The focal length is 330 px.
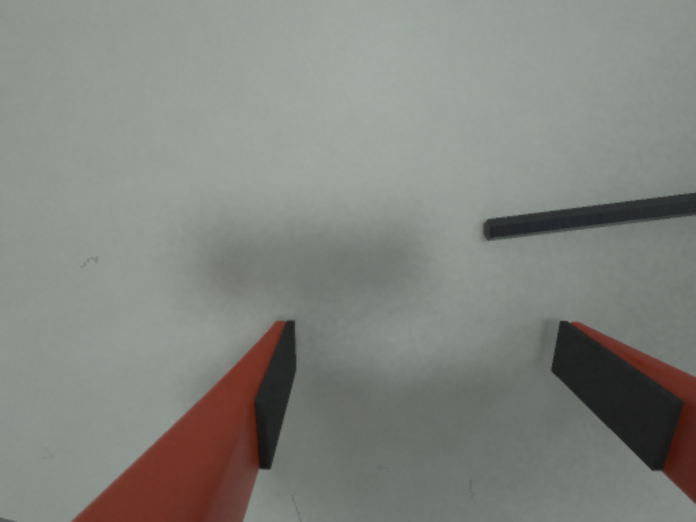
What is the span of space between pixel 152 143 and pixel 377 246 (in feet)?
0.228

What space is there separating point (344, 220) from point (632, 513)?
6.40 inches

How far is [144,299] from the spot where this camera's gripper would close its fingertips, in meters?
0.089

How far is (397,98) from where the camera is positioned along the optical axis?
3.53 inches

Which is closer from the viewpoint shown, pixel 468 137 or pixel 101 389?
pixel 468 137

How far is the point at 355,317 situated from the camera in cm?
10.8

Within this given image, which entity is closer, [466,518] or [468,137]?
[468,137]

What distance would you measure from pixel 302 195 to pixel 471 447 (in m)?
0.109

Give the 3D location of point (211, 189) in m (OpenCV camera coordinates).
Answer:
(-0.039, -0.021, 0.096)

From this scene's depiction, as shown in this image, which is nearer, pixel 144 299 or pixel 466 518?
pixel 144 299

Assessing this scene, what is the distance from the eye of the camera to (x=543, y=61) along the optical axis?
0.087m

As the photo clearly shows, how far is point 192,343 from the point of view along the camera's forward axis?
0.361 feet

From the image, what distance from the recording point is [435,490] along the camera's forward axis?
0.128 metres

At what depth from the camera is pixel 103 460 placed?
124 mm

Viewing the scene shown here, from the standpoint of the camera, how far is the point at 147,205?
0.097m

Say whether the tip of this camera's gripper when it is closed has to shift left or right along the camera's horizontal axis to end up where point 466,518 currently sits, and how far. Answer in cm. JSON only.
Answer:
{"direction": "right", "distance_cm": 2.3}

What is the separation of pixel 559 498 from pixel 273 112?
17.2 centimetres

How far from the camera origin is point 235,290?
0.344 feet

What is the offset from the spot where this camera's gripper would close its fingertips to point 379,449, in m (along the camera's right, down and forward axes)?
(-0.012, 0.043, 0.019)

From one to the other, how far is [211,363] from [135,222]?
2.00 inches

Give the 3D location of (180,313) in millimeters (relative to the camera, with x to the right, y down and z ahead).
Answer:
(-54, 17, 107)

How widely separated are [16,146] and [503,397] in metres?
0.168

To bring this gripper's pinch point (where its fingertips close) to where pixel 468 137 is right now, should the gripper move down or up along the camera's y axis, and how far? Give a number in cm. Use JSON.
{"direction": "up", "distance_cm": 6.0}

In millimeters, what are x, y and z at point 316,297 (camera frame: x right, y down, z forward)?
(-10, 11, 106)

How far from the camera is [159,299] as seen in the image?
0.106 meters
